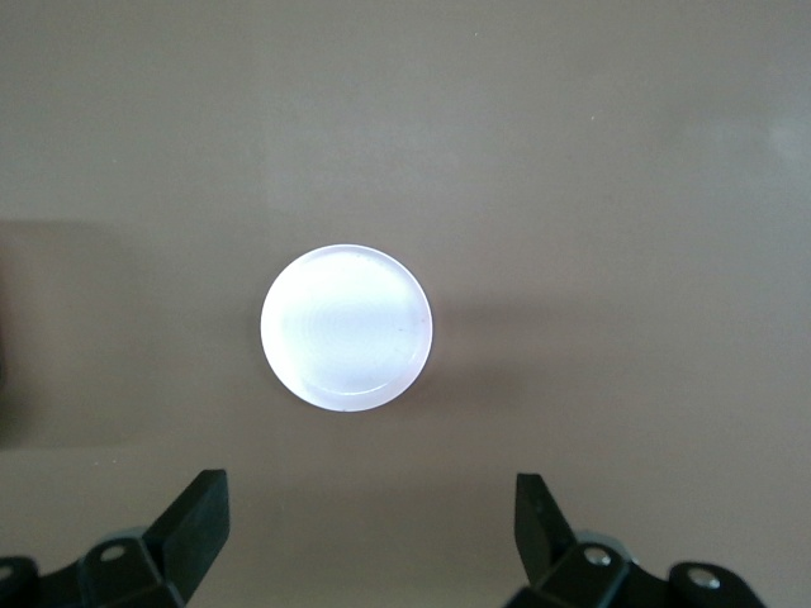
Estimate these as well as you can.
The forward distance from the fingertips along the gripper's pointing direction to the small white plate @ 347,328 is 38.5 centimeters.
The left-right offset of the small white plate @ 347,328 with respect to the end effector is 5.3 centimeters left.
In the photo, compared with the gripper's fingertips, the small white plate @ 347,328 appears higher.
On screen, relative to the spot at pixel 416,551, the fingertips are higher.
